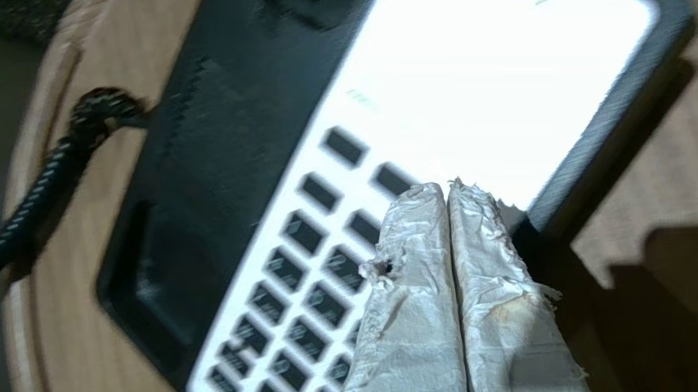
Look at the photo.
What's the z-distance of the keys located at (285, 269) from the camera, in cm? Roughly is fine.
~19 centimeters
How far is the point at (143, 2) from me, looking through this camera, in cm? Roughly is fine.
~28 centimeters
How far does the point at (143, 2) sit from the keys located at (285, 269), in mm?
~167 millimeters
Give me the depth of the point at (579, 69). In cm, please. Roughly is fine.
~14 centimeters
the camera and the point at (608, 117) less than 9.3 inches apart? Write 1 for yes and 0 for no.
1
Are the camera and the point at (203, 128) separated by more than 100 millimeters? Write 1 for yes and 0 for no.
1
